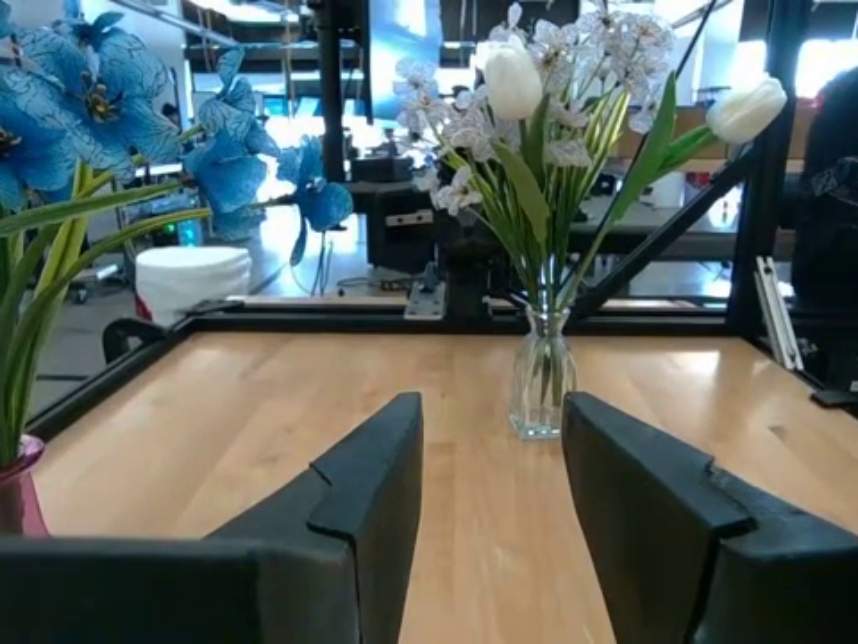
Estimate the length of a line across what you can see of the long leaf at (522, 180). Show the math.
True span ≈ 6.9 cm
Edge pixels: (507, 147), (546, 232)
Span in the image = √((546 - 507)² + (232 - 147)²) = 94 px
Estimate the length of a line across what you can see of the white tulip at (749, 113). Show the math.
True span ≈ 3.0 cm
Edge pixels: (735, 91), (762, 131)
Span in the image = √((762 - 735)² + (131 - 91)²) = 48 px
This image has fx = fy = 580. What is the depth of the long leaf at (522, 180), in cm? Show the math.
Distance from the camera = focal length · true span / span in the image = 580 · 6.9 / 94 = 42.6 cm
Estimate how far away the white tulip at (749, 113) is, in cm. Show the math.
Distance from the camera = focal length · true span / span in the image = 580 · 3.0 / 48 = 36.2 cm
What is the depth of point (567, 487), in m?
0.433
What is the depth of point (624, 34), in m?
0.366
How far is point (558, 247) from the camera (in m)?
0.439
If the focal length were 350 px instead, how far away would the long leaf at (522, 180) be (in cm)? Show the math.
Distance from the camera = focal length · true span / span in the image = 350 · 6.9 / 94 = 25.7 cm
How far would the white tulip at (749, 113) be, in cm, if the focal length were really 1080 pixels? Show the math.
Distance from the camera = focal length · true span / span in the image = 1080 · 3.0 / 48 = 67.5 cm
